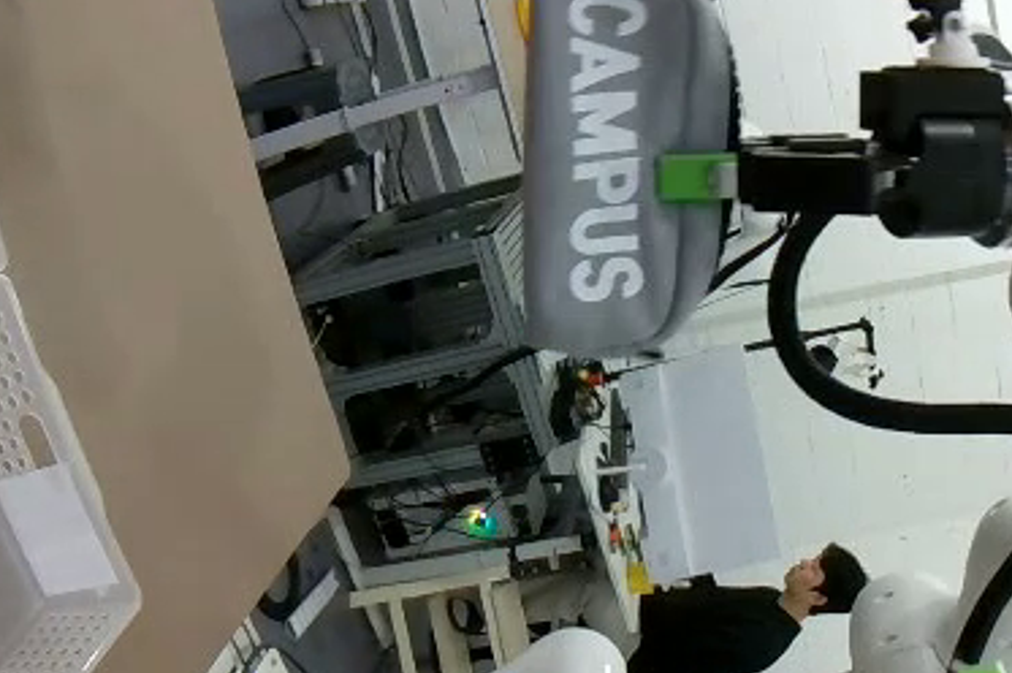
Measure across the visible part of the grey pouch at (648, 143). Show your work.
Actual size: about 10.4 cm
Endpoints: (528, 139), (726, 147)
Apparent size = sqrt((726 - 528)^2 + (147 - 139)^2) = 198 px
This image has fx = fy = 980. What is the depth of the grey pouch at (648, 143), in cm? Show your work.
Depth = focal length * actual size / apparent size = 980 * 10.4 / 198 = 51.5 cm
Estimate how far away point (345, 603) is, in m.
2.650
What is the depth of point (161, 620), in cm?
67.2
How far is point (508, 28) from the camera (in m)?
2.001
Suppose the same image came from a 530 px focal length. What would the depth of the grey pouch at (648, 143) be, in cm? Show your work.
Depth = focal length * actual size / apparent size = 530 * 10.4 / 198 = 27.8 cm
